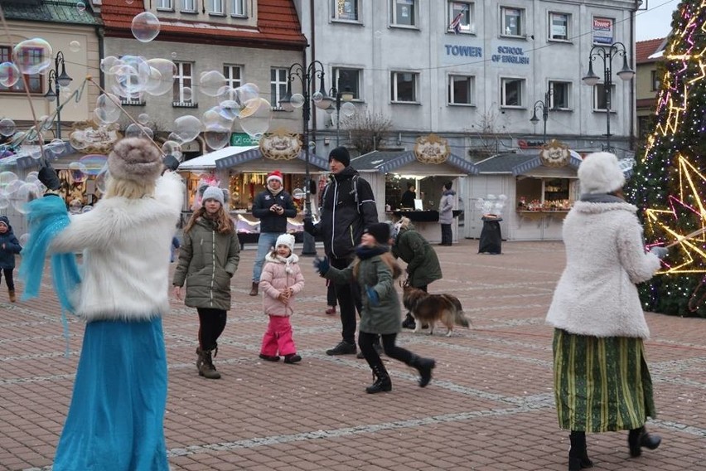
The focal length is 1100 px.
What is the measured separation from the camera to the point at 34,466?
6.20 metres

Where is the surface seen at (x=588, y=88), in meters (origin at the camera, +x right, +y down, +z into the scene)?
(9.47, -5.91, 44.00)

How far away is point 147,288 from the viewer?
17.9 ft

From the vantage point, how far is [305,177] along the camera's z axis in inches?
1179

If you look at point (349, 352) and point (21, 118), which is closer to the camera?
point (349, 352)

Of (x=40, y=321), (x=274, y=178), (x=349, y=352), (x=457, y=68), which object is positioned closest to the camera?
(x=349, y=352)

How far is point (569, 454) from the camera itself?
623cm

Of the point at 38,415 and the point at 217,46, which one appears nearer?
the point at 38,415

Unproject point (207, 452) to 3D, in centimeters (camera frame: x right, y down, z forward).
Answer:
(-88, 131, 661)

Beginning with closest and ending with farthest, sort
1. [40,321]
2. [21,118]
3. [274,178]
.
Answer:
[40,321]
[274,178]
[21,118]

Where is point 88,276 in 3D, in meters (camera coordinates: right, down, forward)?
(-1.31, 0.20, 5.44)

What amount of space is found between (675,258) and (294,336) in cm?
558

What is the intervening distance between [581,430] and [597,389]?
27cm

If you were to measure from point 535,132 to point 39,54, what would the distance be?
1271 inches

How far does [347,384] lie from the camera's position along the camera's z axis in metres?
8.98

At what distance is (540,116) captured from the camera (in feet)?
140

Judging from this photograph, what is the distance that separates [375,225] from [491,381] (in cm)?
161

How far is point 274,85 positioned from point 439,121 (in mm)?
6539

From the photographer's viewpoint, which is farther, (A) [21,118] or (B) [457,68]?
(B) [457,68]

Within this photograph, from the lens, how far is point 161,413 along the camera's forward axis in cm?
544

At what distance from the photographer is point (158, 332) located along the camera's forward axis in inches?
218

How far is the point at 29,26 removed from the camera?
32.6 metres

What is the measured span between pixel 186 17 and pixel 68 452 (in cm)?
3156
